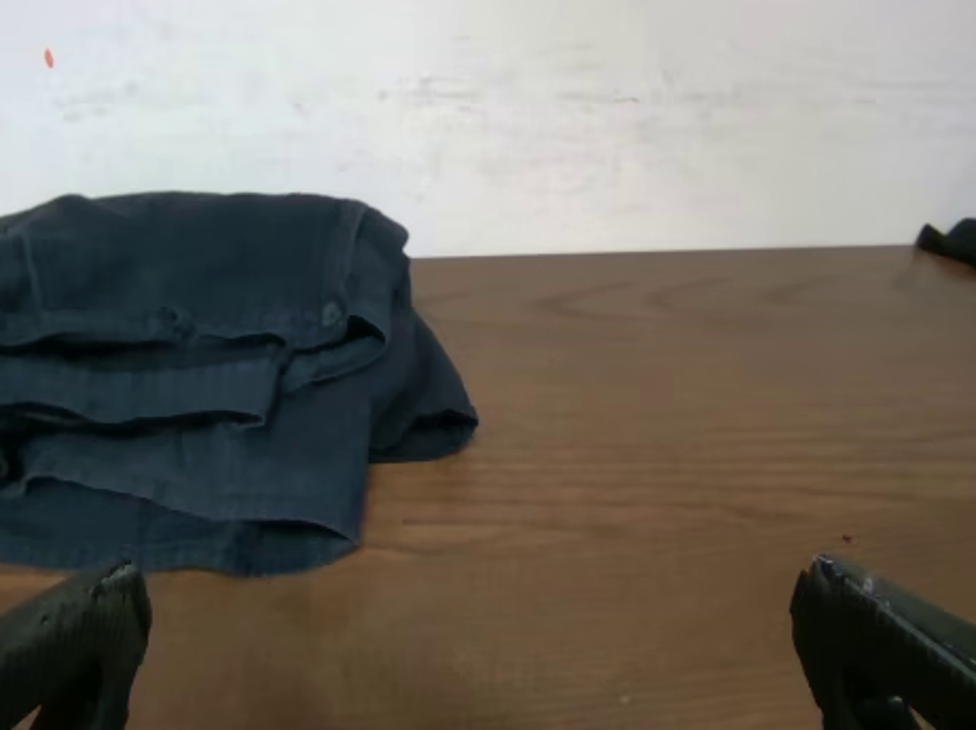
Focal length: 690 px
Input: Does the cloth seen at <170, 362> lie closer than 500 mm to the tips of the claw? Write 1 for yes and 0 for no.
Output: 1
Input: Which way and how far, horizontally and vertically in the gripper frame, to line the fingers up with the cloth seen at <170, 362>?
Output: 162 mm to the left, 93 mm down
